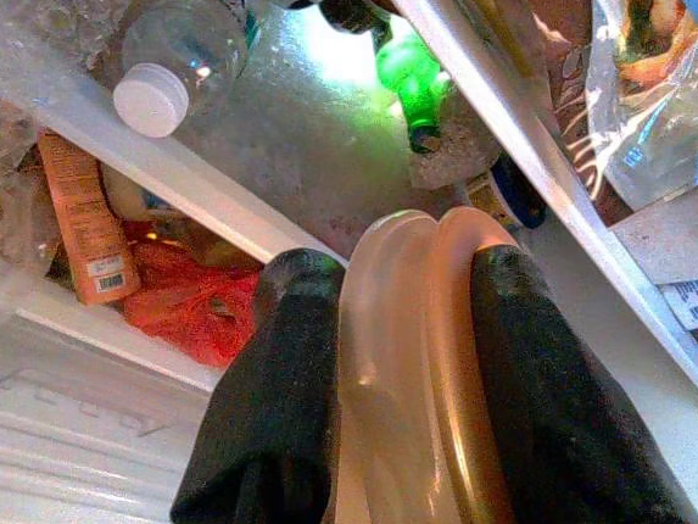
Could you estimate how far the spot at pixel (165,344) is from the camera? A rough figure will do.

44 centimetres

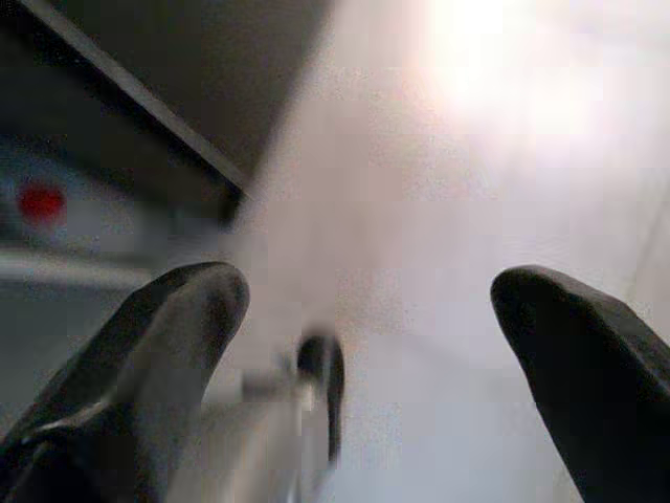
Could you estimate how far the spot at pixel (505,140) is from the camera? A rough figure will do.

63 centimetres

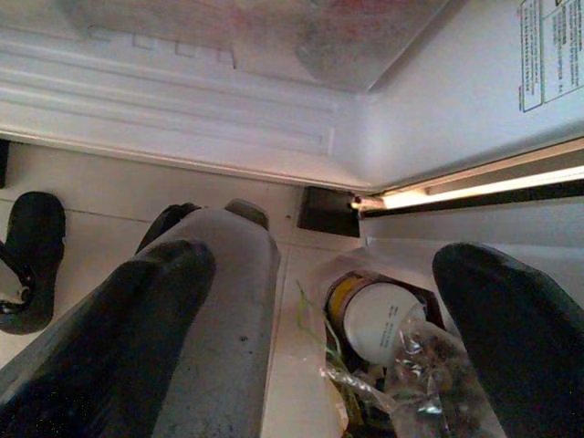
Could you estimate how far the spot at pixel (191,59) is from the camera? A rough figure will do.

40 centimetres

